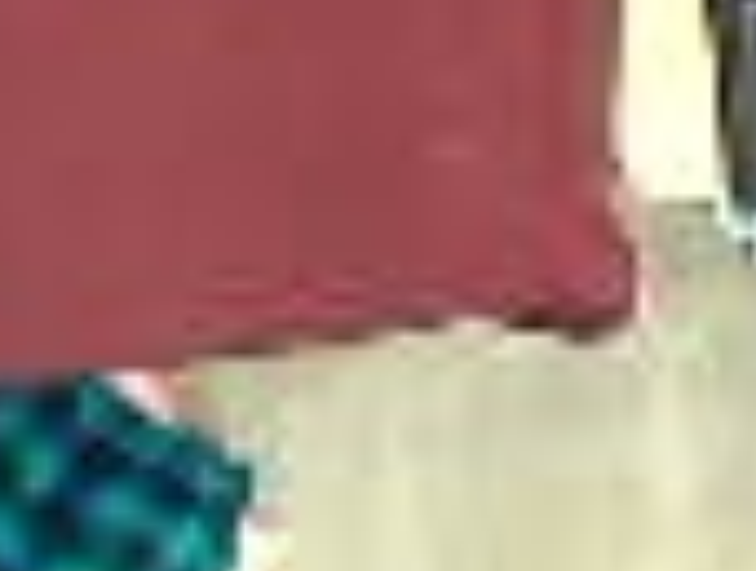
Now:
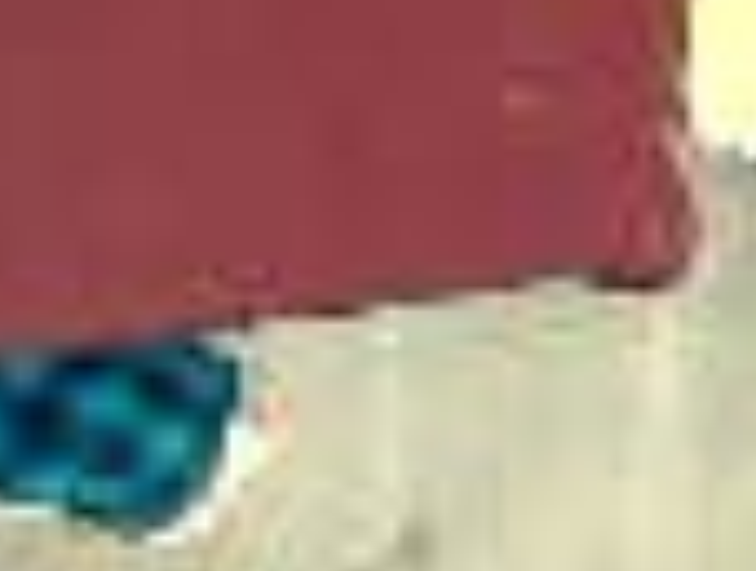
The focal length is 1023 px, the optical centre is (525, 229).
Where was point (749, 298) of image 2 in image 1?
[747, 384]
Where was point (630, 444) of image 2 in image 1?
[640, 535]
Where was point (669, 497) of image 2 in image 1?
out of view
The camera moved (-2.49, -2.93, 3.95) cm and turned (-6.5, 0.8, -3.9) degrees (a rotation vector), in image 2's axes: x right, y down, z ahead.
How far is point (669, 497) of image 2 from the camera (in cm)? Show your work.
In image 1: out of view, so can't triangulate
Estimated depth ≈ 153.0 cm
